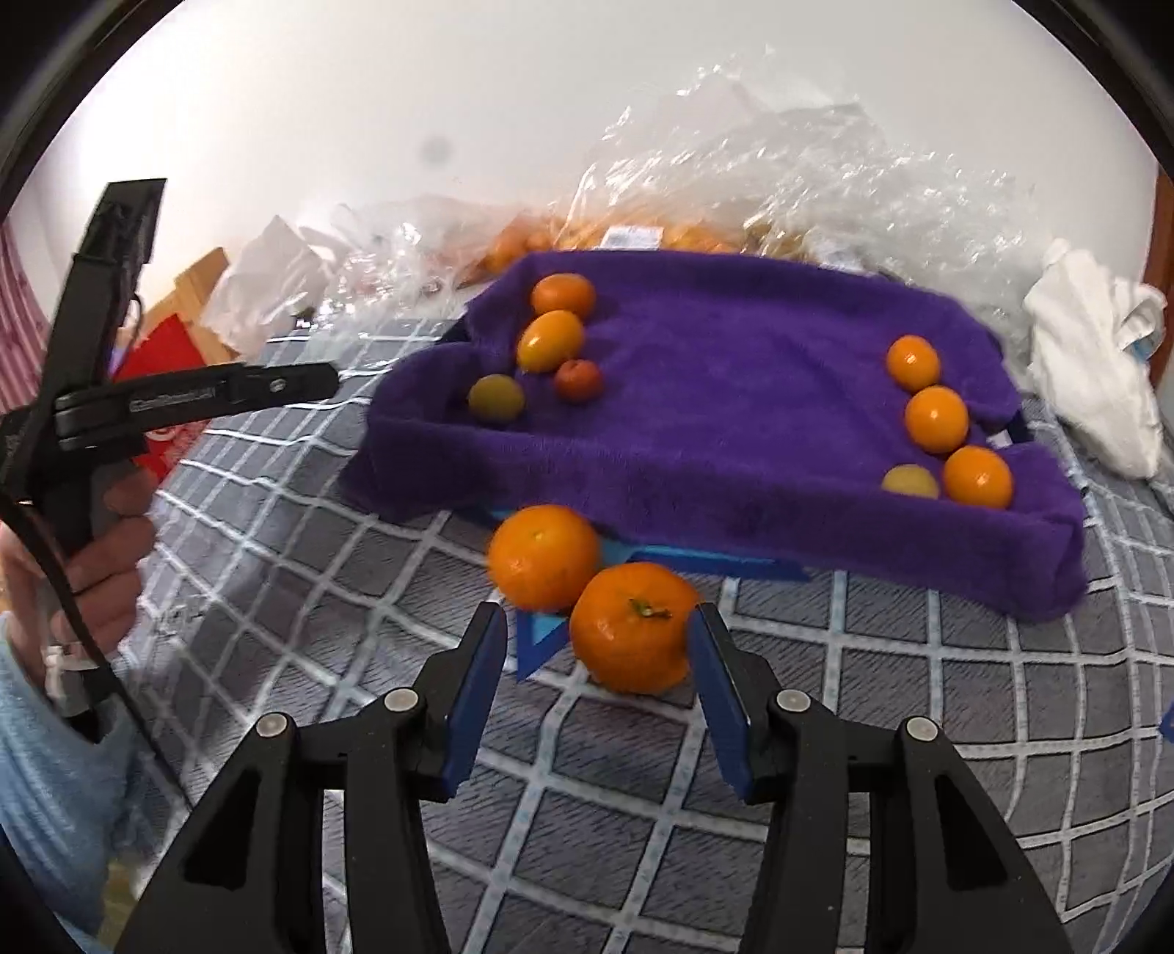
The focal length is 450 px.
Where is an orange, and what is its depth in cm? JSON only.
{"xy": [629, 617], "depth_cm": 12.1}
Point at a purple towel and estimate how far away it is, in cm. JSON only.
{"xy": [748, 428], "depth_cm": 20.4}
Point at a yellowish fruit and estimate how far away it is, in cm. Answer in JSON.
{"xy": [495, 398], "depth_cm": 21.8}
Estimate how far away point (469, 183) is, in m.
0.425
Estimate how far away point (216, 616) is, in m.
0.172
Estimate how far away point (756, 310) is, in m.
0.274
